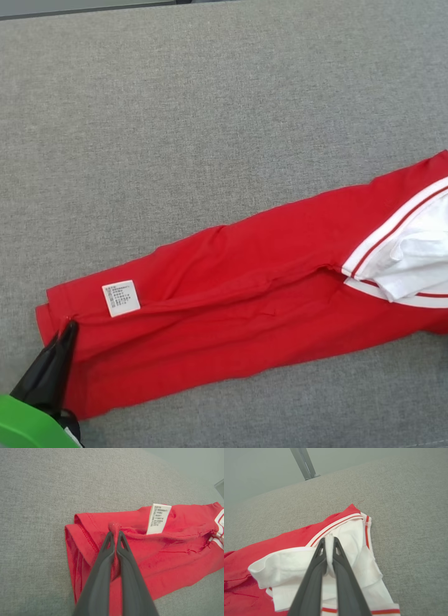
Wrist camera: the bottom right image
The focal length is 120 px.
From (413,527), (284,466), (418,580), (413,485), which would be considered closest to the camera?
(418,580)

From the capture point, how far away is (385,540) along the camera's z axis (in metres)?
0.167

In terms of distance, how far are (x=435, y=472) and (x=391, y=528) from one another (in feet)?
0.546

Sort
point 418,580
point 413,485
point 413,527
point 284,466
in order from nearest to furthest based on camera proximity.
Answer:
point 418,580 → point 413,527 → point 413,485 → point 284,466

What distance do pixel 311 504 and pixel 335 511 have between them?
64 millimetres

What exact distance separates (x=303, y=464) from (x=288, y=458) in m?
0.072

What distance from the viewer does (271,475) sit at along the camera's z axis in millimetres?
571

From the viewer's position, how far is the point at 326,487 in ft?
0.913

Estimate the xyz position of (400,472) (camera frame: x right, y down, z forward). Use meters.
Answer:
(0.137, -0.125, 0.251)

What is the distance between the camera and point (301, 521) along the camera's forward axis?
225 millimetres

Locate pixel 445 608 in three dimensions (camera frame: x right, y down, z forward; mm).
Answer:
(109, 76, 117)

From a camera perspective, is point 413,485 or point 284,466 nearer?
point 413,485

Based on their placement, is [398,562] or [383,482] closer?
[398,562]

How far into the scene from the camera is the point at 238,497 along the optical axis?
2.152ft

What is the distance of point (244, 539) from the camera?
239 mm

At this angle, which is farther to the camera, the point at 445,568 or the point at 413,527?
the point at 413,527

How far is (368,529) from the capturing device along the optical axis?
178mm

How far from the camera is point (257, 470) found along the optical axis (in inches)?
21.45

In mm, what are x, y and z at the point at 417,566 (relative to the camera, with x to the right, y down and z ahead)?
(95, 41, 142)

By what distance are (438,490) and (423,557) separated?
13.3 cm

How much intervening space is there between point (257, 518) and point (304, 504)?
130mm

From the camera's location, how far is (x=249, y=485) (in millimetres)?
602

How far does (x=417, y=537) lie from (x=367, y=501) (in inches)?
3.96
